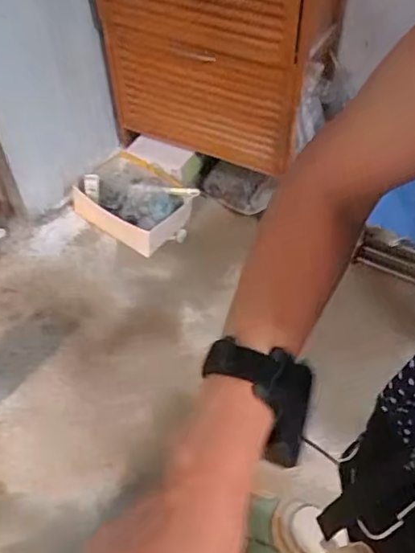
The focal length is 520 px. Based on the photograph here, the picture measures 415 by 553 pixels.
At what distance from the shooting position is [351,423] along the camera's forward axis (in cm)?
132.8

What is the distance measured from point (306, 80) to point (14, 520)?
124.7 centimetres

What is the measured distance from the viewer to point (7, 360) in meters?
1.326

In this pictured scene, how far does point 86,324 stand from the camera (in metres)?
1.419

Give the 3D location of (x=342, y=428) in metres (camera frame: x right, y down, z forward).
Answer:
(0.351, 0.397, 1.322)

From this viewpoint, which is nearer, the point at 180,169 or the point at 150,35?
the point at 150,35

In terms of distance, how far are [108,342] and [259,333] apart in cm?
111.2

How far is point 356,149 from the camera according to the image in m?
0.297

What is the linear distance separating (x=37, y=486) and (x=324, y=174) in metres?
1.071

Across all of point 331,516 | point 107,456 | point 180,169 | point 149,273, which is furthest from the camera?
point 180,169

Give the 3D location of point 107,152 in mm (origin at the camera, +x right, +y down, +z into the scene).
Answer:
(-343, -428, 1843)

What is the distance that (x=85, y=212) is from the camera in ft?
5.192

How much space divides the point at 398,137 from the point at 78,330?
1.232 meters

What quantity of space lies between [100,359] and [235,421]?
1.088 meters

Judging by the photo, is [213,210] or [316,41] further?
[213,210]

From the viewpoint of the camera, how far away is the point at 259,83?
1.382 metres

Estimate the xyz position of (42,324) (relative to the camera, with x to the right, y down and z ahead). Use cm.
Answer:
(-43.6, 13.0, 140.7)

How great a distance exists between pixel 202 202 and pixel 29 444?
0.841 meters

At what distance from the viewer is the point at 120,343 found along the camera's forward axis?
4.547ft

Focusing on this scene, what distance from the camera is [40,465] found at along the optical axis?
1165 mm

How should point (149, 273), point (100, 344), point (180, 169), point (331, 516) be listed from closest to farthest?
point (331, 516)
point (100, 344)
point (149, 273)
point (180, 169)

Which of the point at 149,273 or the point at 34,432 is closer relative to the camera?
the point at 34,432

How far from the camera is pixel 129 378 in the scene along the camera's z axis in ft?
4.353
